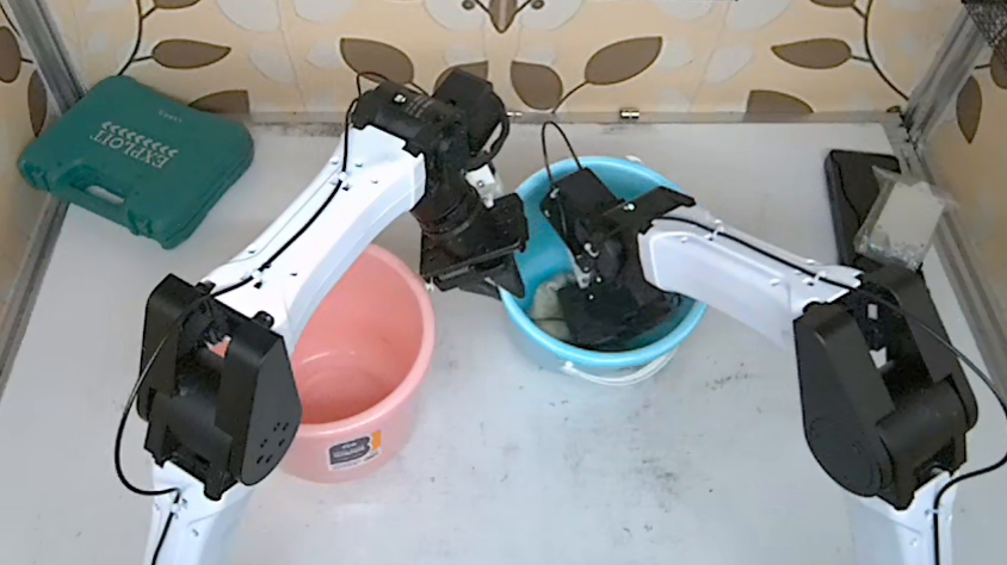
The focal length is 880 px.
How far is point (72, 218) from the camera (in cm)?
111.9
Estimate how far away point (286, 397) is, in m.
0.560
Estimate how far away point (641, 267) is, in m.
0.723
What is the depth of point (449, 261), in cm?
79.2
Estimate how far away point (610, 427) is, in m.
0.938
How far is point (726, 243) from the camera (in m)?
0.664
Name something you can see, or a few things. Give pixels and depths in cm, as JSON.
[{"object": "green plastic tool case", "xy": [156, 157], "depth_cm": 111.6}]
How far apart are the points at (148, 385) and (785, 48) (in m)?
0.946
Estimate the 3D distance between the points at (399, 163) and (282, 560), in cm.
46.7
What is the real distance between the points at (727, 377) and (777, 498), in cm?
13.5
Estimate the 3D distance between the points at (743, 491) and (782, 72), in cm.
58.4
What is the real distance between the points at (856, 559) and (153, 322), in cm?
51.8
